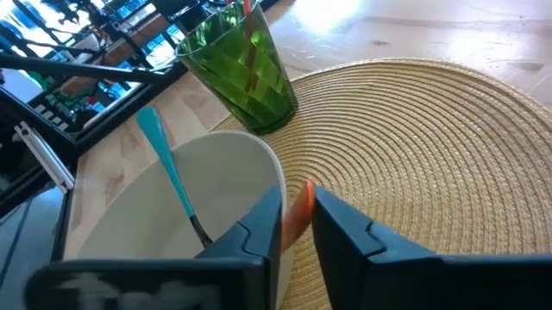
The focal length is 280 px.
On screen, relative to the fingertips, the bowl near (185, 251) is lower.
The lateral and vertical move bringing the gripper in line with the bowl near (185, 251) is 87 millimeters to the left and 108 millimeters down.
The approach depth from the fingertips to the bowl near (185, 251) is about 100 millimeters.
